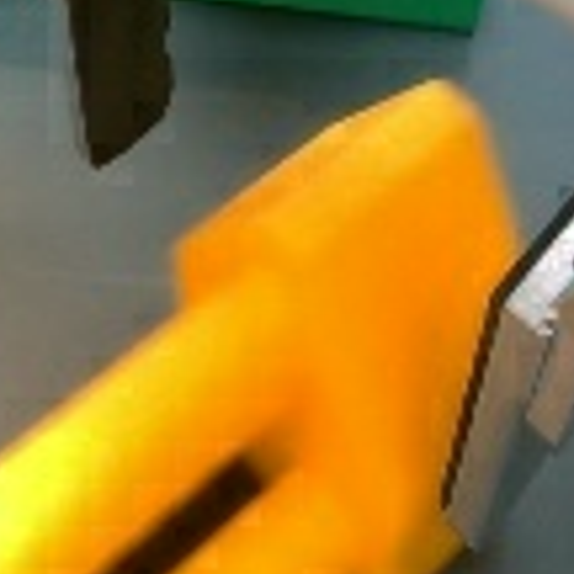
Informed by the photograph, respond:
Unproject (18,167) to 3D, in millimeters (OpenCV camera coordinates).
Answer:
(-71, -23, 220)

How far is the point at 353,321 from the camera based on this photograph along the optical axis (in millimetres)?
130

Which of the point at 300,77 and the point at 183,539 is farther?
the point at 300,77

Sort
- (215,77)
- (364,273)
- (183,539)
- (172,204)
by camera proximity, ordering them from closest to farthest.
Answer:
(364,273)
(183,539)
(172,204)
(215,77)

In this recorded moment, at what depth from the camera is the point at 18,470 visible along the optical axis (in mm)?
118

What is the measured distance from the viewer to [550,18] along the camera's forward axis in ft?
0.918

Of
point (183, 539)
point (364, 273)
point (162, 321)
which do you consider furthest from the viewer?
point (162, 321)

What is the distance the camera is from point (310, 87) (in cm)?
25.0

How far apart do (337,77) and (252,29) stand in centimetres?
2.9

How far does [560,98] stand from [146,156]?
0.124 m

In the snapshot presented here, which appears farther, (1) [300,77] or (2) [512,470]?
(1) [300,77]

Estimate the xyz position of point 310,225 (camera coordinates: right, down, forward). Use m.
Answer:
(0.003, -0.007, 0.129)

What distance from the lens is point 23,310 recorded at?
194 mm

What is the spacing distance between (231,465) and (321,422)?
0.140 ft

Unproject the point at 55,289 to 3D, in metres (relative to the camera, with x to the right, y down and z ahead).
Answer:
(-0.056, 0.001, 0.198)

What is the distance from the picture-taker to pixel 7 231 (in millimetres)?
207

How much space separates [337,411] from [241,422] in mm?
16

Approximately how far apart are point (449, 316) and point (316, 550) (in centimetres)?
3.8

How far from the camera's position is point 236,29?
26.1 cm

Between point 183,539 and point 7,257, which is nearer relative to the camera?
point 183,539

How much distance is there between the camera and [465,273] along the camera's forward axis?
140 millimetres

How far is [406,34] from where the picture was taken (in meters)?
0.268

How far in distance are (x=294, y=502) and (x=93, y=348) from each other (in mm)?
66
